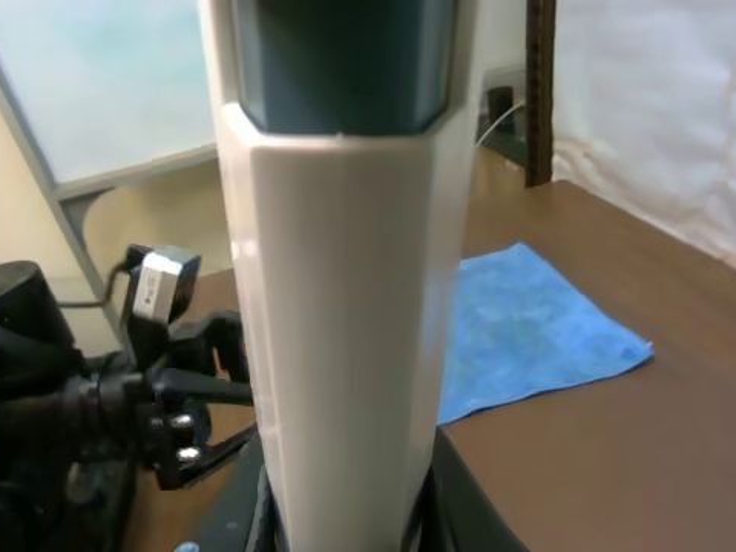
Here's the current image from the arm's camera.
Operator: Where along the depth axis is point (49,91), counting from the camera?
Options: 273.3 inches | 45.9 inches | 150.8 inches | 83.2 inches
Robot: 45.9 inches
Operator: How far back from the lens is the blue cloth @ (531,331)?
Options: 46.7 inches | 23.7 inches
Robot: 23.7 inches
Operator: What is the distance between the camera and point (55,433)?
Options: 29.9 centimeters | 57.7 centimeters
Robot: 29.9 centimeters
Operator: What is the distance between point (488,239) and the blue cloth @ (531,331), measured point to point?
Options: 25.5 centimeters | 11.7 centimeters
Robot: 25.5 centimeters
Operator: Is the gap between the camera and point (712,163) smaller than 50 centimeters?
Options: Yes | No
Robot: No
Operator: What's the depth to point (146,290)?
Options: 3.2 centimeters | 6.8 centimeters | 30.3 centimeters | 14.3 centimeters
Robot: 30.3 centimeters
